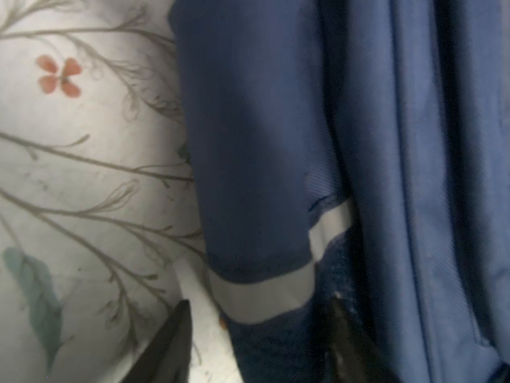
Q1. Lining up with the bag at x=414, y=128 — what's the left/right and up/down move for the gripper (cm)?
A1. right by 4.9; up by 5.9

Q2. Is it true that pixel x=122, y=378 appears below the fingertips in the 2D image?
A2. yes

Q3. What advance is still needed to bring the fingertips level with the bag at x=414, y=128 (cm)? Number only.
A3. 1.6

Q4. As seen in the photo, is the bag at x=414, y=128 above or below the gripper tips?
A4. above

